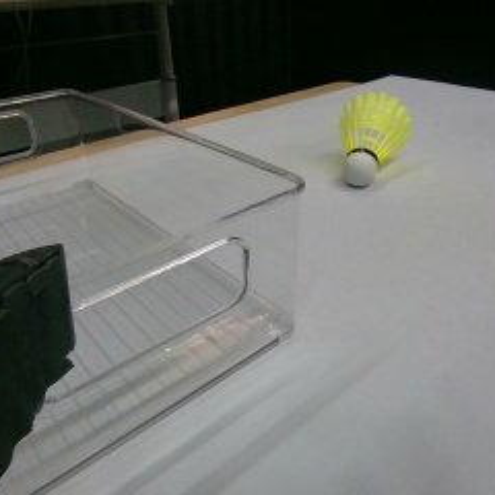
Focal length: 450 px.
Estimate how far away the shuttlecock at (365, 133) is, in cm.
37.7
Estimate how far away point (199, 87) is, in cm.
178.5
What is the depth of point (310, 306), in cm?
23.2
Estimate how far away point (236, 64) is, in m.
1.815
